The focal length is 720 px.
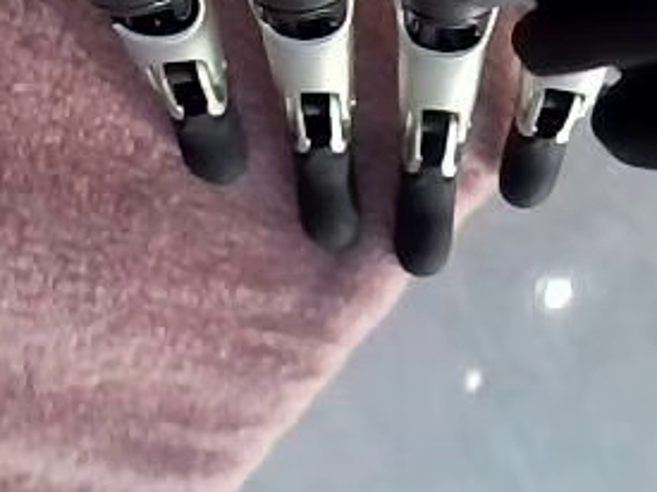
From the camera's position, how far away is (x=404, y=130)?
0.486 feet

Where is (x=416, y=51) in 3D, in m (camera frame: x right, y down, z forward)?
(0.016, -0.034, 0.129)

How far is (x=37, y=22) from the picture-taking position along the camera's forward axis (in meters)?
0.133

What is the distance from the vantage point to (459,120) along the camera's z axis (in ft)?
0.467

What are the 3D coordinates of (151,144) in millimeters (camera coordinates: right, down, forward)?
(-33, -19, 144)

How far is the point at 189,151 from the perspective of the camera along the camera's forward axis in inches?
5.54

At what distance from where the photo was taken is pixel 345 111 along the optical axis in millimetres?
142

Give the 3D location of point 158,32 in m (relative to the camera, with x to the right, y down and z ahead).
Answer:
(-0.025, -0.031, 0.114)

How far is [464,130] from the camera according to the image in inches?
5.76

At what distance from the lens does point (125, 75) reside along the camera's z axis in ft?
0.463

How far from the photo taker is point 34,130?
0.142m

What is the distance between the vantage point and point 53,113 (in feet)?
0.463
